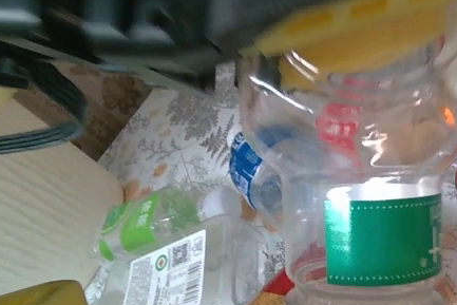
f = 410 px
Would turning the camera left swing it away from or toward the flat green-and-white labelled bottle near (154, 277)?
toward
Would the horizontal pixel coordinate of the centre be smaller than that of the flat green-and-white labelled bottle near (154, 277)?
no
